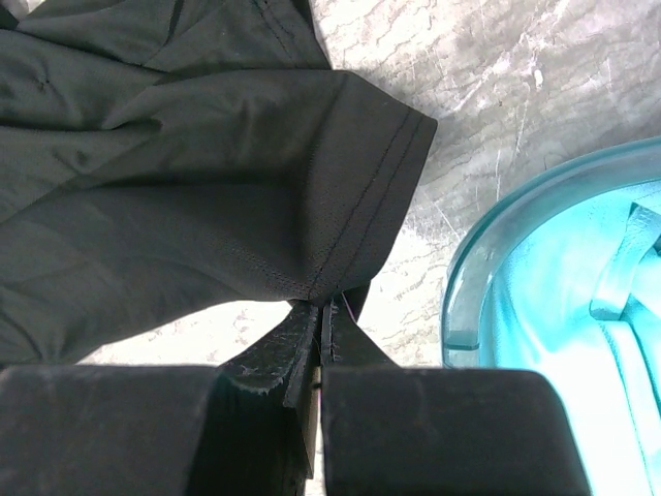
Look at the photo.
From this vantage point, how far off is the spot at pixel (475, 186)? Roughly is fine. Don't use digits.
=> Twenty-four centimetres
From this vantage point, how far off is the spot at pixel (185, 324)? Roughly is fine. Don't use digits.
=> Thirty-three centimetres
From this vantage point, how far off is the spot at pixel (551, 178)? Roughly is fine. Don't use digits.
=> Fifteen centimetres
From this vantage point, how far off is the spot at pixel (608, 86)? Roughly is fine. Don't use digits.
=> Twenty centimetres
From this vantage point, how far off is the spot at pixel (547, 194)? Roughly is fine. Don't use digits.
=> Fifteen centimetres
